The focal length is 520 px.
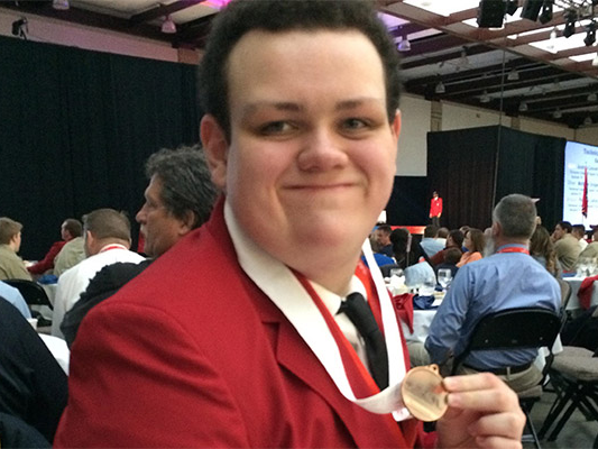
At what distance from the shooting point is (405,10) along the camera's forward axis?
7623 millimetres

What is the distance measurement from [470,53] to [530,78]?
305 cm

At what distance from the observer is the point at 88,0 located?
833cm

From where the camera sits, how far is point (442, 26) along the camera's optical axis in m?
8.15

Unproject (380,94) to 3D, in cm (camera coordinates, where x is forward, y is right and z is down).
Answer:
(76, 12, -19)

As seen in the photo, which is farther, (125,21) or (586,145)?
(586,145)

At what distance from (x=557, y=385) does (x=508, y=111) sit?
46.0ft

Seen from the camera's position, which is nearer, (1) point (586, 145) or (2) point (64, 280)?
(2) point (64, 280)

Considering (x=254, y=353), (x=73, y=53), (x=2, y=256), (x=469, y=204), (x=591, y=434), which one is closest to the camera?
(x=254, y=353)

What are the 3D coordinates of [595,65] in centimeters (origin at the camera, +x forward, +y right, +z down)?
(969, 564, -302)

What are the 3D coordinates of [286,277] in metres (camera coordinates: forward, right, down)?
(0.75, -0.02, 0.08)

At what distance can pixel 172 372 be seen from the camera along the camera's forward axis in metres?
0.59

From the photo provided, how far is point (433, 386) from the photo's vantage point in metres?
0.74

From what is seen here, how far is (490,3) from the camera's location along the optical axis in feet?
19.7

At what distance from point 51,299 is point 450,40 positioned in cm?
858

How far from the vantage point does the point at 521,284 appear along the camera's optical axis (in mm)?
2822

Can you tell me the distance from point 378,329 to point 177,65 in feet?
28.5

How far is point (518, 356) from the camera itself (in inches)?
110

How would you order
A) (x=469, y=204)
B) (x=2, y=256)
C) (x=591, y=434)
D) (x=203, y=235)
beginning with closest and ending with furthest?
(x=203, y=235)
(x=591, y=434)
(x=2, y=256)
(x=469, y=204)

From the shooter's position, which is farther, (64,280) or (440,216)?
(440,216)

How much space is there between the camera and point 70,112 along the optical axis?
25.8 ft

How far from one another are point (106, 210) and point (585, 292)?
14.4 ft

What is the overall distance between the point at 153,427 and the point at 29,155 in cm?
795
